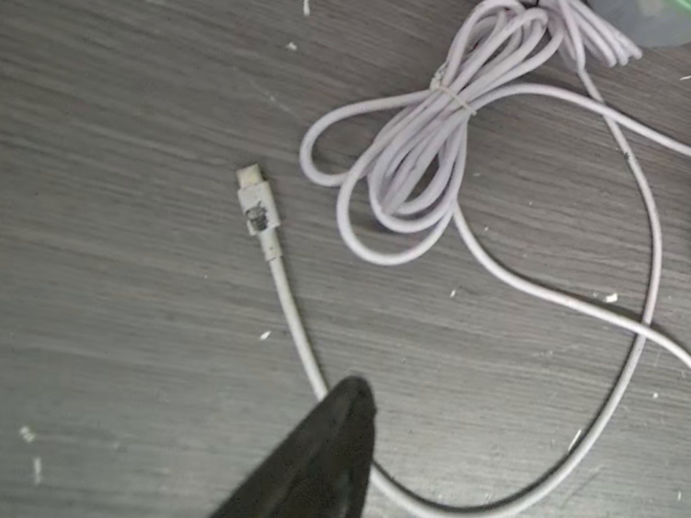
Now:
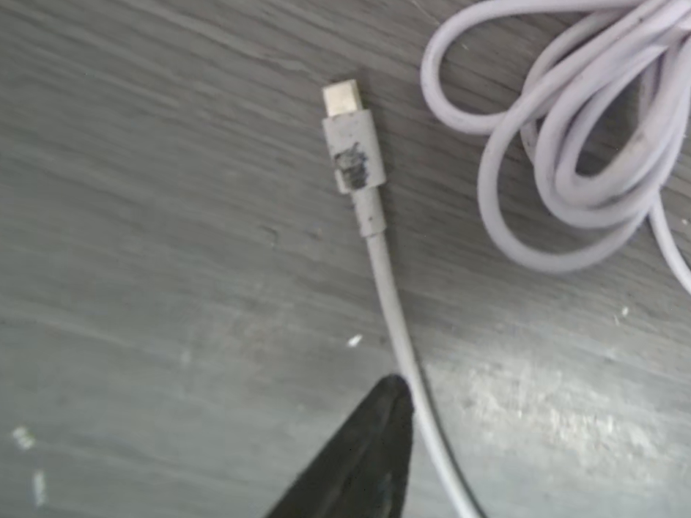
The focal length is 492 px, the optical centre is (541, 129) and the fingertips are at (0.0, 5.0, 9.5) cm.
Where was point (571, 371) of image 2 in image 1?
[419, 339]
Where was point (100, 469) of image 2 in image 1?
[81, 450]
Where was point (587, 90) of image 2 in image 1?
[396, 151]
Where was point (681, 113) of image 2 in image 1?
[456, 157]
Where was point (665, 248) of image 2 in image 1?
[469, 243]
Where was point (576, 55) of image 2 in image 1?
[389, 132]
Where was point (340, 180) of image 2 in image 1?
[249, 227]
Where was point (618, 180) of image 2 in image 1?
[426, 200]
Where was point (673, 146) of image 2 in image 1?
[458, 176]
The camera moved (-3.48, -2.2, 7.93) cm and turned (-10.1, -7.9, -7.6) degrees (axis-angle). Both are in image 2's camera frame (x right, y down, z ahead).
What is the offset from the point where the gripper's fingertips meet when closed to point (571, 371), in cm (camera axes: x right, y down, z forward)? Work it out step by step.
In image 1: (419, 339)
Lens distortion: small
Corrected for the turn = (419, 339) rotated by (10.1, 7.9, 7.6) degrees = (475, 227)
Disparity in y = 227 − 371 = -144 px
Pixels from centre = 227 − 129 = 98 px
Depth = (focal length × move down − pixels from centre × move ahead) / disparity = (492 × (-2.2) − 98 × 7.93) / (-144) = (-1082.4 − 777.14) / (-144) = -1859.54 / (-144) = 12.9 cm
Right of the camera ≈ 0.8 cm
Down from the camera ≈ 6.0 cm
From the fingertips = (right, down, depth) − fingertips = (0.8, 6.0, 12.9) − (0.0, 5.0, 9.5) = (0.8, 1.0, 3.4) cm
Would the fingertips close on that exact spot? no
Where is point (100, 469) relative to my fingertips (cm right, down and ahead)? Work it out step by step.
In image 1: (81, 450)
Lens distortion: small
Corrected for the turn = (81, 450) rotated by (10.1, 7.9, 7.6) degrees = (197, 266)
Disparity in y = 266 − 469 = -203 px
Pixels from centre = 266 − 129 = 137 px
Depth = (focal length × move down − pixels from centre × move ahead) / disparity = (492 × (-2.2) − 137 × 7.93) / (-203) = (-1082.4 − 1086.41) / (-203) = -2168.81 / (-203) = 10.7 cm
Right of the camera ≈ -9.6 cm
Down from the camera ≈ 6.9 cm
From the fingertips = (right, down, depth) − fingertips = (-9.6, 6.9, 10.7) − (0.0, 5.0, 9.5) = (-9.6, 1.9, 1.2) cm
Would the fingertips close on that exact spot? no
